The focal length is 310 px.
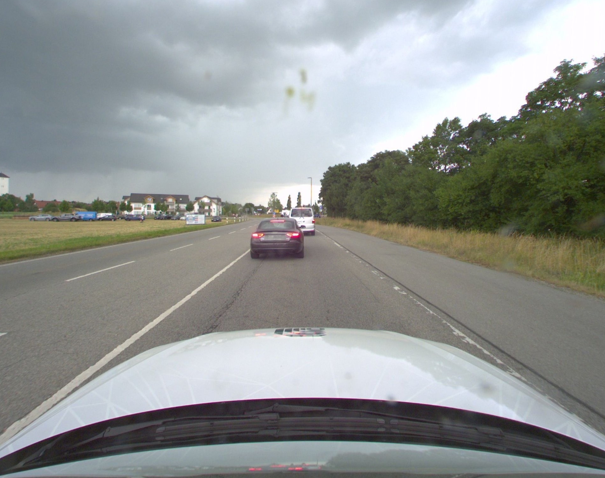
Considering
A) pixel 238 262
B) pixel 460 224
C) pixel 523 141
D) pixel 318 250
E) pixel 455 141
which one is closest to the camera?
pixel 238 262

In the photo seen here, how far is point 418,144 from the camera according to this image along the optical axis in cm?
3716

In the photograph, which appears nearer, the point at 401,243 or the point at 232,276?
the point at 232,276

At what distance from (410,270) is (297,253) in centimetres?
361

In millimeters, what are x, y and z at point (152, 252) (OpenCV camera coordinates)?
(-6280, 528, 12815)

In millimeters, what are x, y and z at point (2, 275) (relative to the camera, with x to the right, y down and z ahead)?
(-7901, 936, 8006)

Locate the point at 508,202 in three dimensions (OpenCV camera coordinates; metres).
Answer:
(12.87, -2.32, 19.41)

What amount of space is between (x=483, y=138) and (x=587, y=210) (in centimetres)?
2508

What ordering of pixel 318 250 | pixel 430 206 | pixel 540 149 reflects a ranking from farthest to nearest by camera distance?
pixel 430 206
pixel 540 149
pixel 318 250

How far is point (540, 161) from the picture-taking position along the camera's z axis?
13.9 m

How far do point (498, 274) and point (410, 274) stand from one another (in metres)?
2.51

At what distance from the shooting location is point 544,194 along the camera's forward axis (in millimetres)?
15755

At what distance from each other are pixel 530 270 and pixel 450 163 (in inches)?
1335

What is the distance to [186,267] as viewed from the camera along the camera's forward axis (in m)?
9.04

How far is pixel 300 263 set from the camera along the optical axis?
9.44 m

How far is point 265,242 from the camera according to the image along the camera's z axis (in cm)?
977

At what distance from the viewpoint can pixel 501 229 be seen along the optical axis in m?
18.7

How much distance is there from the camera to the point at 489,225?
19.3 m

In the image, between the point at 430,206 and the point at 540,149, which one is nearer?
the point at 540,149

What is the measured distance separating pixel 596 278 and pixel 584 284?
1.27m

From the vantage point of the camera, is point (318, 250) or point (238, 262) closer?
point (238, 262)

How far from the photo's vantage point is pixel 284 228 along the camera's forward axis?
9928 mm

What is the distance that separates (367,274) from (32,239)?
32.8m
